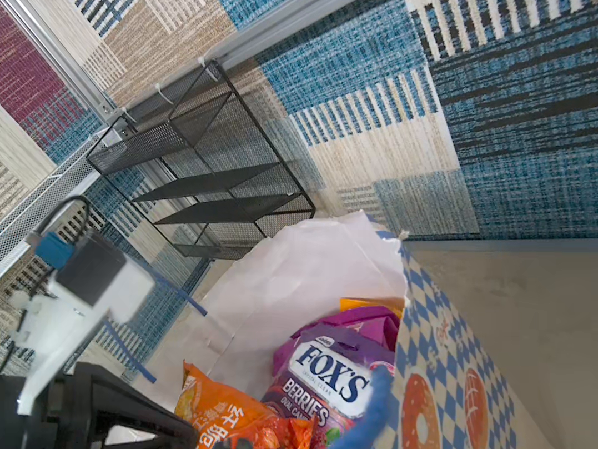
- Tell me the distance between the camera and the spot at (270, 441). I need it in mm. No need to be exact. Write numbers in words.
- Two hundred forty-one millimetres.
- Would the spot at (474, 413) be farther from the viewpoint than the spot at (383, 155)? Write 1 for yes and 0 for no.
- 0
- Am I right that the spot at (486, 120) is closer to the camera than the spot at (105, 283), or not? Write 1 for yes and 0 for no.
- 0
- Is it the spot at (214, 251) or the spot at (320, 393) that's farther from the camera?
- The spot at (214, 251).
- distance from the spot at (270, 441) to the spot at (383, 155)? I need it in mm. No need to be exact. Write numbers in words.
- Four hundred forty-nine millimetres.
